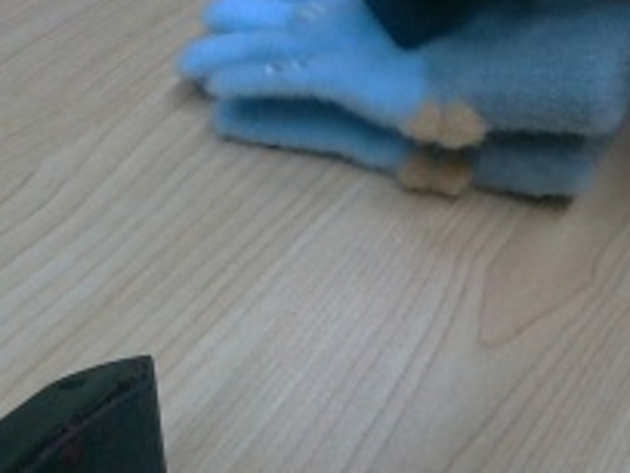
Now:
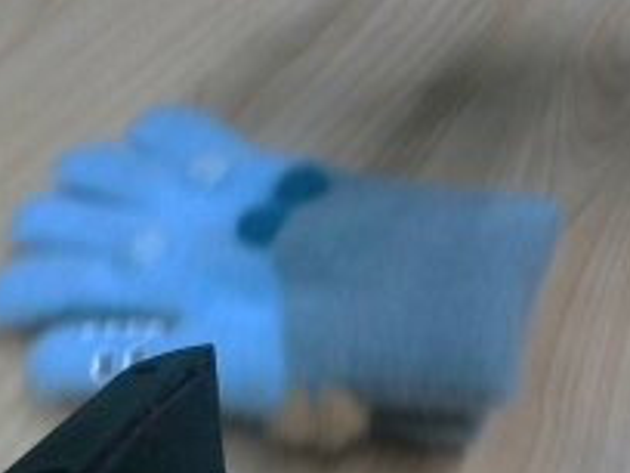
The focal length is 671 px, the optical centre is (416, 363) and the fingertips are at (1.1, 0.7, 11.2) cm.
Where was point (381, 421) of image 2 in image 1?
[498, 149]
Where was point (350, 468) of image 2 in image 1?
[468, 208]
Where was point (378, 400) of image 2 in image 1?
[497, 118]
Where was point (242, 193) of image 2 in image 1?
out of view
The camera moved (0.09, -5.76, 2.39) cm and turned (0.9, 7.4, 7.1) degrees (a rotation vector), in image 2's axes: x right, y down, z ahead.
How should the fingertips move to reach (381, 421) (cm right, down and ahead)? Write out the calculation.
Match in image 1: (498, 149)
Lens distortion: small
With the camera's turn undone = (498, 149) rotated by (-0.9, -7.4, -7.1) degrees = (385, 158)
Shift in y = 158 - 421 = -263 px
Pixels from centre = 158 - 363 = -205 px
Depth = (focal length * move down - pixels from centre * move ahead) / shift = (671 * (-5.76) - (-205) * 2.39) / (-263) = (-3864.96 - (-489.95)) / (-263) = -3375.01 / (-263) = 12.8 cm
Right of the camera = (x - centre x) * depth / focal length = (381 - 416) * 12.8 / 671 = -0.7 cm
Down from the camera = (y - centre y) * depth / focal length = (421 - 363) * 12.8 / 671 = 1.1 cm
Offset = (right, down, depth) - fingertips = (-0.7, 1.1, 12.8) - (1.1, 0.7, 11.2) = (-1.8, 0.4, 1.6) cm
Between the fingers? maybe
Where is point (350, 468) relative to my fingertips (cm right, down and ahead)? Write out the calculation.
Match in image 1: (468, 208)
Lens distortion: small
With the camera's turn undone = (468, 208) rotated by (-0.9, -7.4, -7.1) degrees = (363, 219)
Shift in y = 219 - 468 = -249 px
Pixels from centre = 219 - 363 = -144 px
Depth = (focal length * move down - pixels from centre * move ahead) / shift = (671 * (-5.76) - (-144) * 2.39) / (-249) = (-3864.96 - (-344.16)) / (-249) = -3520.8 / (-249) = 14.1 cm
Right of the camera = (x - centre x) * depth / focal length = (350 - 416) * 14.1 / 671 = -1.4 cm
Down from the camera = (y - centre y) * depth / focal length = (468 - 363) * 14.1 / 671 = 2.2 cm
Offset = (right, down, depth) - fingertips = (-1.4, 2.2, 14.1) - (1.1, 0.7, 11.2) = (-2.5, 1.5, 2.9) cm
Between the fingers? no
